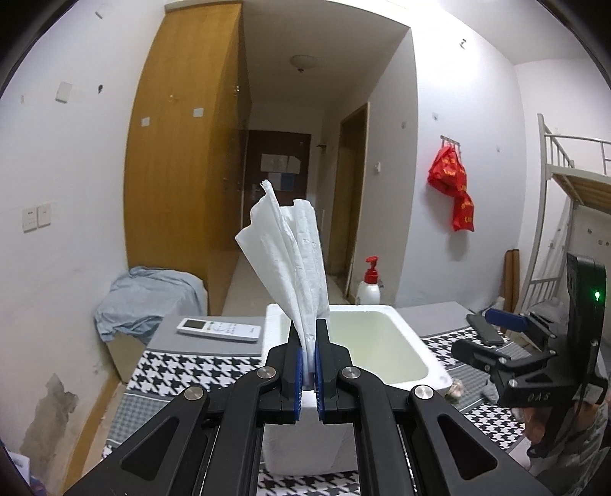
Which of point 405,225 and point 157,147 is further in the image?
point 405,225

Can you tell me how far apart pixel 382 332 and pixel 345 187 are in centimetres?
271.6

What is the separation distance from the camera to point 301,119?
3404 mm

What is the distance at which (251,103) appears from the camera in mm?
3059

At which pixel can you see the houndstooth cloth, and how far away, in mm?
(183, 370), 358 mm

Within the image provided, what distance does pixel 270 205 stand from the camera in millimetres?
115

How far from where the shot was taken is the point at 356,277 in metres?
2.27

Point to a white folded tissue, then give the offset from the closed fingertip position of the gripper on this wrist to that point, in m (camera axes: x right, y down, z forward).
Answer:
(290, 256), offset (-0.008, -0.039, -0.013)

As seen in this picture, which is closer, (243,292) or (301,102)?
(243,292)

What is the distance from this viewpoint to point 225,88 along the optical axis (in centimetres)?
119.7

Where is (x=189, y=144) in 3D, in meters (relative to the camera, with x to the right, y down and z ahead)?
(-0.680, -0.702, 1.112)

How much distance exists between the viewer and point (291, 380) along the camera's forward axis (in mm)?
76

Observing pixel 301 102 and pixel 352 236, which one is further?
pixel 301 102

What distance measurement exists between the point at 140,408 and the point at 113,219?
1278 millimetres

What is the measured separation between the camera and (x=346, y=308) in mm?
317

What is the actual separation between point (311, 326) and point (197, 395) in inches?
2.42

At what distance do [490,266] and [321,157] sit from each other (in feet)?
9.52

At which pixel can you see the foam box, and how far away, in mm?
(432, 366), 196 mm

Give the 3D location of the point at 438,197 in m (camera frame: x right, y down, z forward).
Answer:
(0.900, -0.466, 1.391)

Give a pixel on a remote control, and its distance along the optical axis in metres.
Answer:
[220, 329], 0.480 metres

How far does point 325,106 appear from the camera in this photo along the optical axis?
3.26 metres
